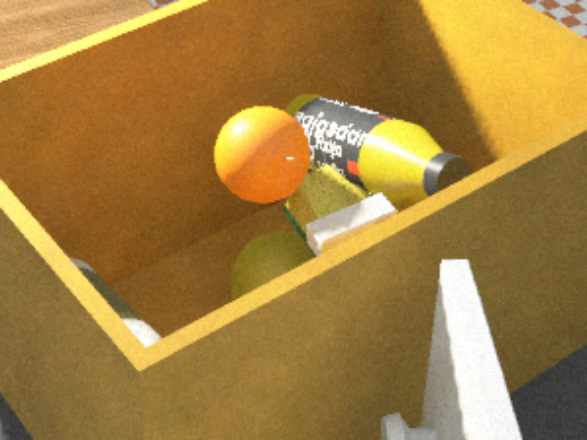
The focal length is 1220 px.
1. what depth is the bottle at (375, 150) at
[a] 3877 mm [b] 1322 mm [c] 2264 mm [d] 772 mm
[d] 772 mm
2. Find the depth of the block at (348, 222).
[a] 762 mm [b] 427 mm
[a] 762 mm
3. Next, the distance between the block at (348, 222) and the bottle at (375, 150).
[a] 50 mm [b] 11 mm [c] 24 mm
[a] 50 mm
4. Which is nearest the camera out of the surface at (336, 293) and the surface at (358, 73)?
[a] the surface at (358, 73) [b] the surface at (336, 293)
[b] the surface at (336, 293)
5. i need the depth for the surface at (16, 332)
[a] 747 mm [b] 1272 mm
[a] 747 mm
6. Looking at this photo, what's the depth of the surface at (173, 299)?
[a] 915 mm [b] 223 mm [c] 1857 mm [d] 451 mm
[a] 915 mm
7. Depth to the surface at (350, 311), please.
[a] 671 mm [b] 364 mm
[a] 671 mm
